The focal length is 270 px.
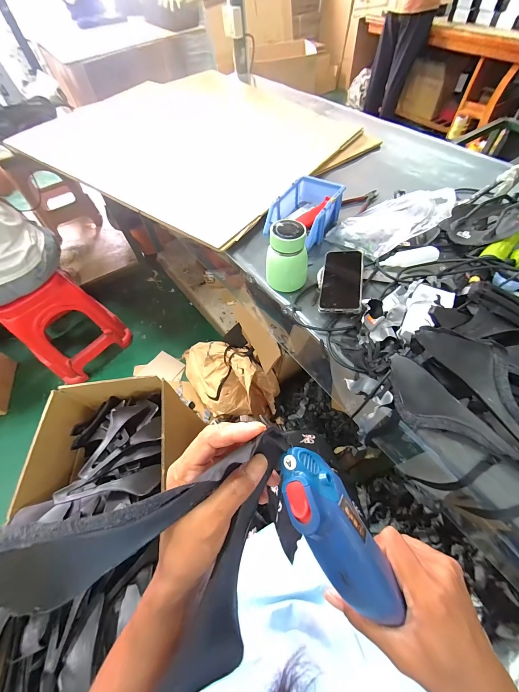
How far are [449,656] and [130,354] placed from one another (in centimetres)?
163.6

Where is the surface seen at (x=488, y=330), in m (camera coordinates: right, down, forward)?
(0.366, -0.025, 0.434)

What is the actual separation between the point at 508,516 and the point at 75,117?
6.370 feet

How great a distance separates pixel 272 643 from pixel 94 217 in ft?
8.037

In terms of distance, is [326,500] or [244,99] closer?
[326,500]

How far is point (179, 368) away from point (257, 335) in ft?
2.052

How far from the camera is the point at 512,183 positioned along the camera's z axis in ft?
1.963

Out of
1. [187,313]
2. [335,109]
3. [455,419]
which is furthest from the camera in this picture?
[187,313]

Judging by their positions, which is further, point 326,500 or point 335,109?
point 335,109

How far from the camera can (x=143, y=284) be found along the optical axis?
1837 mm

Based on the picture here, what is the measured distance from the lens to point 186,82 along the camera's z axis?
1.301 meters

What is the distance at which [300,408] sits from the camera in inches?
42.26

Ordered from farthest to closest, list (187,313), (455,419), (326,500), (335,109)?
(187,313), (335,109), (455,419), (326,500)

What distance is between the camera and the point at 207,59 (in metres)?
1.743

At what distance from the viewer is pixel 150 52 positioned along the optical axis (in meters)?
1.553

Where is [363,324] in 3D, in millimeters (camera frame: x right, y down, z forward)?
(192, -40, 500)

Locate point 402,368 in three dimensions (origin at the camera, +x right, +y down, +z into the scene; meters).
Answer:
(0.222, 0.035, 0.419)

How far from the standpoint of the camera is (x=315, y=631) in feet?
1.109

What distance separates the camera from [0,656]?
1.707 feet

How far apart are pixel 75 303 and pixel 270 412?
41.38 inches

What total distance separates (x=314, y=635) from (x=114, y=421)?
0.600 metres

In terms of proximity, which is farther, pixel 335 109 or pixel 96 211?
pixel 96 211

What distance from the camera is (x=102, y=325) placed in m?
1.422
